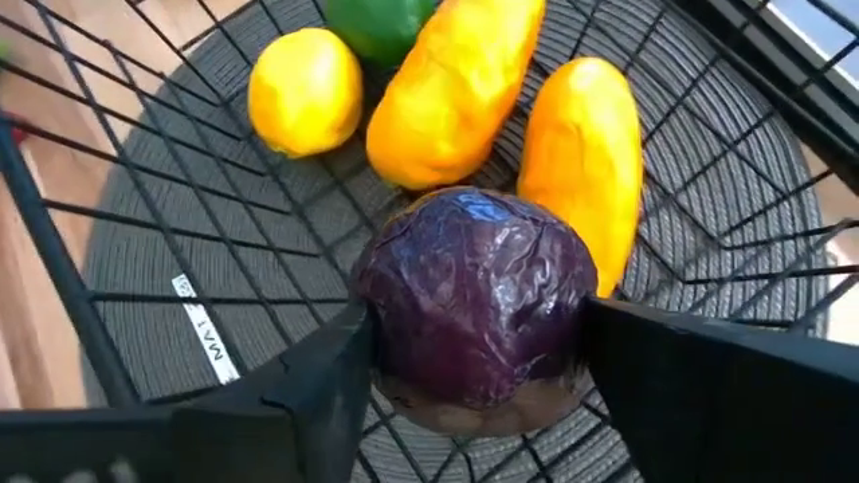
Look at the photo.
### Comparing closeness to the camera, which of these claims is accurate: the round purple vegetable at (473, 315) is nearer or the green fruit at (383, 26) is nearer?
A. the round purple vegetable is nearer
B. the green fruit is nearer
A

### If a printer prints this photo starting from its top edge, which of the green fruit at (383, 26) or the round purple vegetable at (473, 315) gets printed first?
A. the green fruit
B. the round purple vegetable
A

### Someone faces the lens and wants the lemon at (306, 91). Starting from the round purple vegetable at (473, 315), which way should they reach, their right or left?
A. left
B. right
B

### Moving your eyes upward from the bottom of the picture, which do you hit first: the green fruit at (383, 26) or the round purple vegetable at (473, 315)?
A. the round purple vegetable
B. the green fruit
A

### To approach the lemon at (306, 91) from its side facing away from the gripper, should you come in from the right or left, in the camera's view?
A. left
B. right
A

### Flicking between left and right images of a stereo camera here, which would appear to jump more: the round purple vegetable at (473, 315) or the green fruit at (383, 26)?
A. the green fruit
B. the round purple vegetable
B

